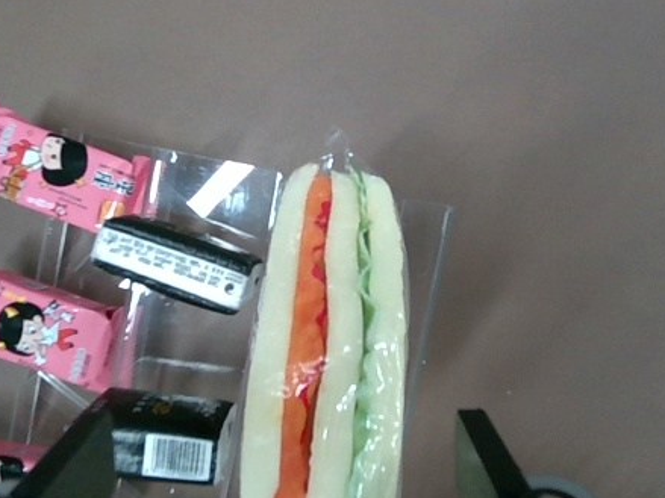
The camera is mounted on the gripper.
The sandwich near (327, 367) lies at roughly 20 cm from the camera.
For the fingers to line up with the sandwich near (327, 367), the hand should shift 1 cm right.
